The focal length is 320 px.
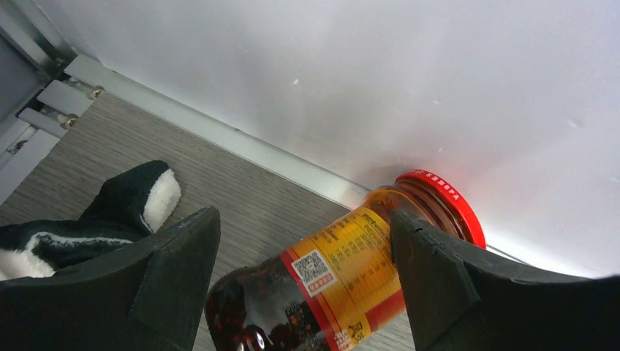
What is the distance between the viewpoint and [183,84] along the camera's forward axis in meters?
0.221

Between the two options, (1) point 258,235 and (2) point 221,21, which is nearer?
(2) point 221,21

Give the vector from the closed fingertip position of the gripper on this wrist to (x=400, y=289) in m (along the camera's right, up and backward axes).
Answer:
(0.041, -0.030, 0.015)

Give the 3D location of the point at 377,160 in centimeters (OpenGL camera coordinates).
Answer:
(4.2, 1.0, -19.5)

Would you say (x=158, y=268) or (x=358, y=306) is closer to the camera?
(x=158, y=268)

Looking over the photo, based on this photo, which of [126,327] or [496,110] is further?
[496,110]

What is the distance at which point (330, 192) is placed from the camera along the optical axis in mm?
225

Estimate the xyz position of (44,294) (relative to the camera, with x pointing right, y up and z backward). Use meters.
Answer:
(-0.043, -0.019, -0.051)

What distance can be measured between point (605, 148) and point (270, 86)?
152 millimetres

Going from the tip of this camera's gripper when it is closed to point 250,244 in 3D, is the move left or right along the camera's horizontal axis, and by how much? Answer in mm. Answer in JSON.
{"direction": "left", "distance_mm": 36}

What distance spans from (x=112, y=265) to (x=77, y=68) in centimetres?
24.6

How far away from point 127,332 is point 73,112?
0.237 m

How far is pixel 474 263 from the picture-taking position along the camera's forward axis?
0.081 m

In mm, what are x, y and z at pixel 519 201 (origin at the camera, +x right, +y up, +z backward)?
(113, -13, -169)

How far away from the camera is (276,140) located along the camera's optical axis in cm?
22.9

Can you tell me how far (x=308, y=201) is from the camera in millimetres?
217

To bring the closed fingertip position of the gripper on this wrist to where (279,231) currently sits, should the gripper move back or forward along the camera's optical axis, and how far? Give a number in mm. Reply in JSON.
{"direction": "forward", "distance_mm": 59}

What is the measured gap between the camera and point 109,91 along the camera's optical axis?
0.243 meters

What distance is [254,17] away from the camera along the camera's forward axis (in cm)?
13.9

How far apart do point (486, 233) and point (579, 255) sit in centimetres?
5.0

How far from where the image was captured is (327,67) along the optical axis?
14.7cm

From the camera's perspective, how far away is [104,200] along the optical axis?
0.174 metres

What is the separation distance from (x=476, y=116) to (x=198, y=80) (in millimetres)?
167

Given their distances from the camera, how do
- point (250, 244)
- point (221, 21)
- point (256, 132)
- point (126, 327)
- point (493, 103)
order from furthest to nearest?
point (256, 132) > point (250, 244) > point (221, 21) > point (493, 103) > point (126, 327)

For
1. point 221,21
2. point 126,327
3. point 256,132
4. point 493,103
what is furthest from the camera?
point 256,132

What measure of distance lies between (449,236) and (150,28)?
190 mm

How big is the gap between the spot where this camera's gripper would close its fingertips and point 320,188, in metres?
0.078
